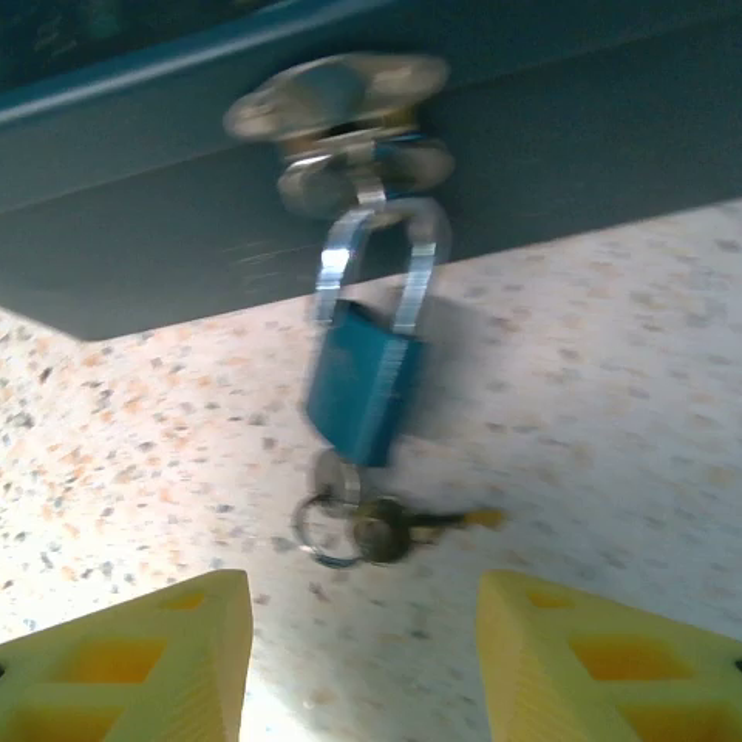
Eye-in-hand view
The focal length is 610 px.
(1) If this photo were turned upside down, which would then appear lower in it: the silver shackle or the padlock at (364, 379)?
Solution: the silver shackle
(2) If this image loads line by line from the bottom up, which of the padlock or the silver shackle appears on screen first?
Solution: the padlock
